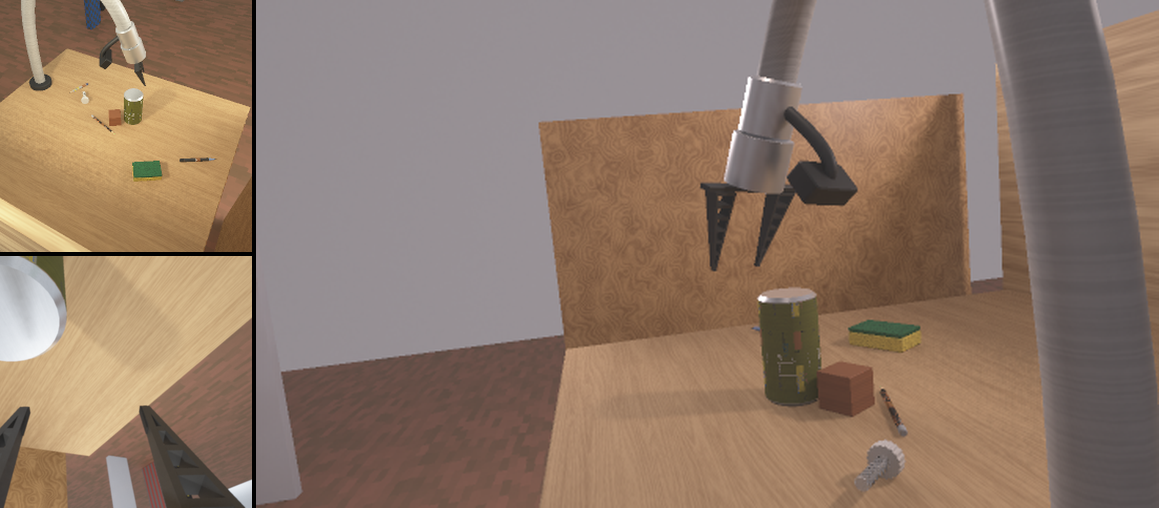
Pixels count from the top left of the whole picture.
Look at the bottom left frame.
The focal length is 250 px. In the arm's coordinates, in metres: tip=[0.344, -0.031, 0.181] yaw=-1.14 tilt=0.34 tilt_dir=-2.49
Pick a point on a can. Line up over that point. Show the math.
Can: pixel (1, 304)
Going straight down, the gripper lands at: (71, 274)
Gap right in the image ~ -0.037 m
Gap up in the image ~ 0.046 m (as if seen from straight overhead; perspective puts the point's pixel below the landing spot)
Image right, in the arm's axes = (cos(yaw), sin(yaw)) = (cos(-1.14), sin(-1.14)) = (0.418, -0.909)
Image up, in the arm's axes = (-sin(yaw), cos(yaw)) = (0.909, 0.418)
Move = gap right * image right + gap up * image up = -0.037 * (0.418, -0.909) + 0.046 * (0.909, 0.418) = (0.026, 0.053) m
Target = tip + move = (0.344, -0.031) + (0.026, 0.053) = (0.370, 0.022) m
Length of the move = sqrt(0.026**2 + 0.053**2) = 0.059 m
Already lined up (within 0.02 m)? 0.059 >= 0.02, so no
